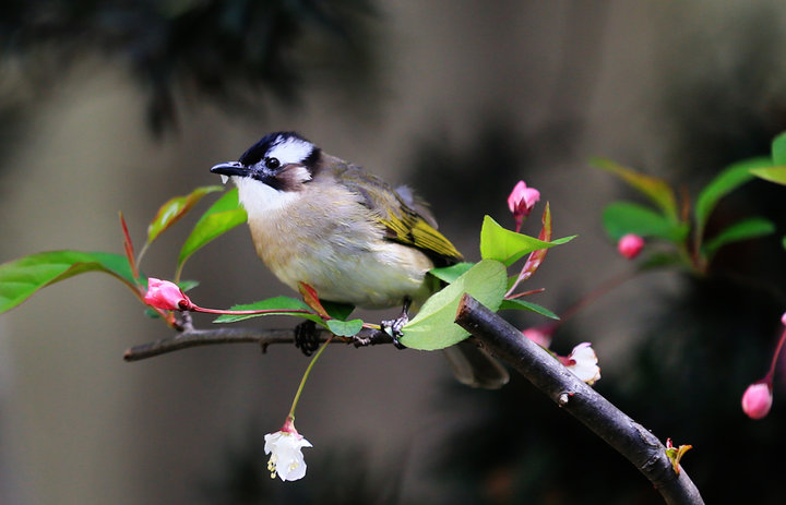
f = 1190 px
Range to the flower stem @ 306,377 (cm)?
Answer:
50.5 cm
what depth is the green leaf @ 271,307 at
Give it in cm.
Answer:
51.1 cm
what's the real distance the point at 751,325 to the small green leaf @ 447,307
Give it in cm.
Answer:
33.7 cm
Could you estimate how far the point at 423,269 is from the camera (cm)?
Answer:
66.4 cm
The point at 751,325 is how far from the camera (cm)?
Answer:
74.4 cm
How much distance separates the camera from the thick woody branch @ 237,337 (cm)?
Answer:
56.0 cm
